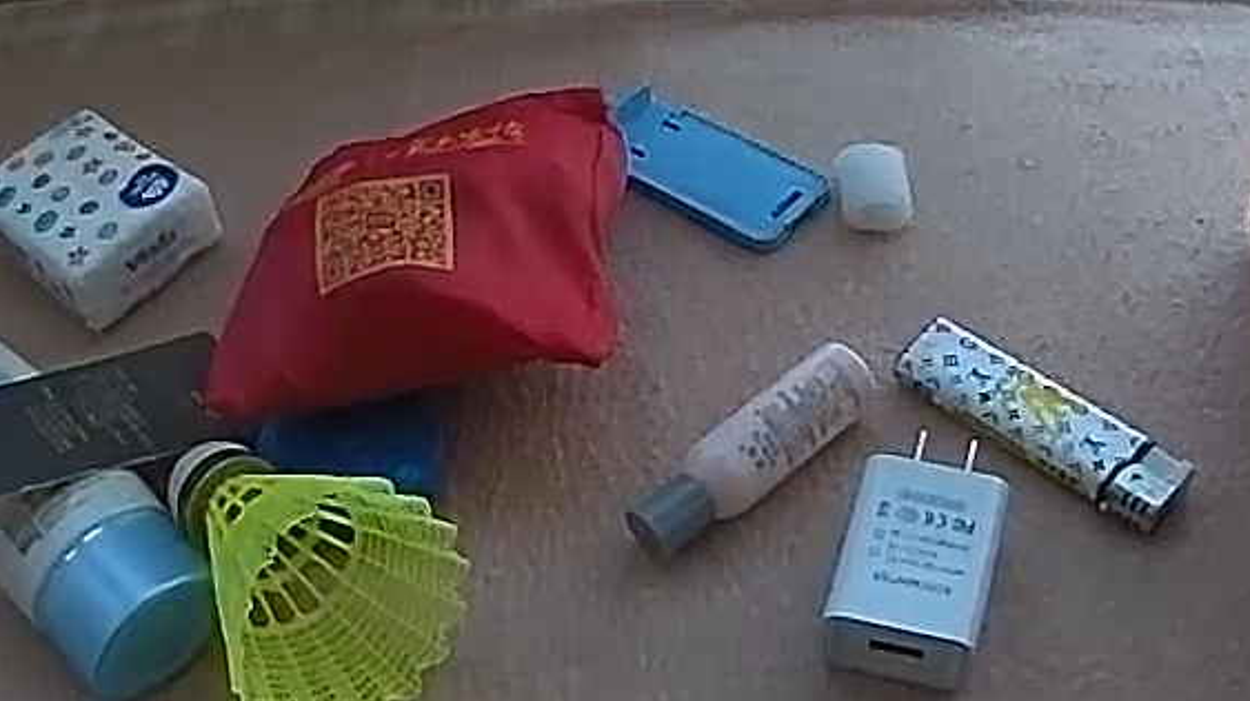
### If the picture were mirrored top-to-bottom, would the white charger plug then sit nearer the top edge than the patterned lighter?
yes

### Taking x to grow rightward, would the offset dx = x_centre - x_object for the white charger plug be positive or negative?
negative

